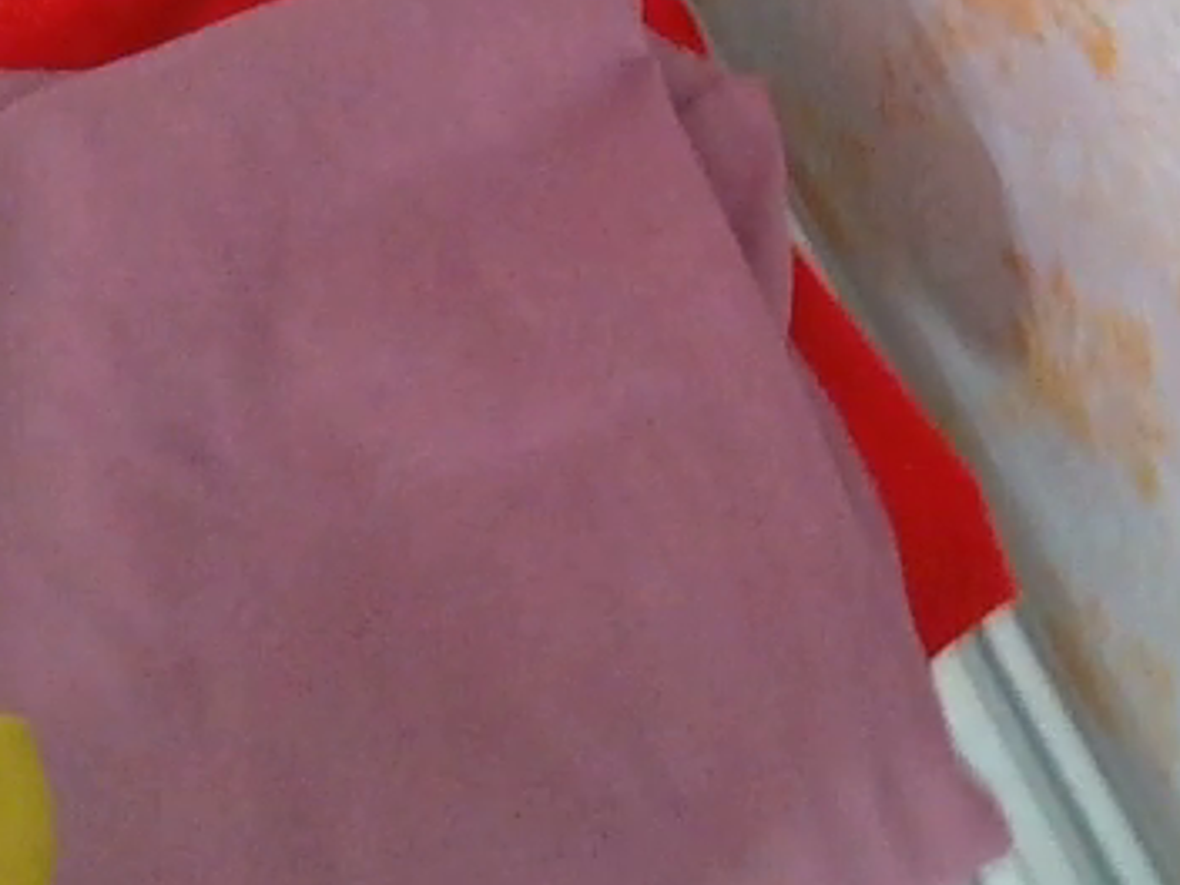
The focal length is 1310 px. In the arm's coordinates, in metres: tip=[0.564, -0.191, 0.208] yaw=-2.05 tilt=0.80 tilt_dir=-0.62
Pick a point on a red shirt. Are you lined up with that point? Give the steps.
Red shirt: pixel (873, 447)
Spot straight below the gripper: (584, 756)
Gap right in the picture ≈ 0.054 m
Gap up in the picture ≈ 0.055 m
Picture right, in the arm's axes = (cos(yaw), sin(yaw)) = (cos(-2.05), sin(-2.05)) = (-0.461, -0.887)
Picture up, in the arm's axes = (-sin(yaw), cos(yaw)) = (0.887, -0.461)
Move = gap right × picture right + gap up × picture up = 0.054 × (-0.461, -0.887) + 0.055 × (0.887, -0.461) = (0.024, -0.073) m
Target = tip + move = (0.564, -0.191) + (0.024, -0.073) = (0.588, -0.264) m
Distance to move = √(0.024² + (-0.073)²) = 0.077 m
Lined up (within 0.02 m)? 0.077 ≥ 0.02, so no
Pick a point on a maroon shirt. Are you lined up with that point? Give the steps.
Maroon shirt: pixel (253, 497)
Spot straight below the gripper: (584, 756)
Gap right in the picture ≈ -0.057 m
Gap up in the picture ≈ 0.039 m
Picture right, in the arm's axes = (cos(yaw), sin(yaw)) = (cos(-2.05), sin(-2.05)) = (-0.461, -0.887)
Picture up, in the arm's axes = (-sin(yaw), cos(yaw)) = (0.887, -0.461)
Move = gap right × picture right + gap up × picture up = -0.057 × (-0.461, -0.887) + 0.039 × (0.887, -0.461) = (0.061, 0.033) m
Target = tip + move = (0.564, -0.191) + (0.061, 0.033) = (0.625, -0.158) m
Distance to move = √(0.061² + 0.033²) = 0.069 m
Lined up (within 0.02 m)? 0.069 ≥ 0.02, so no
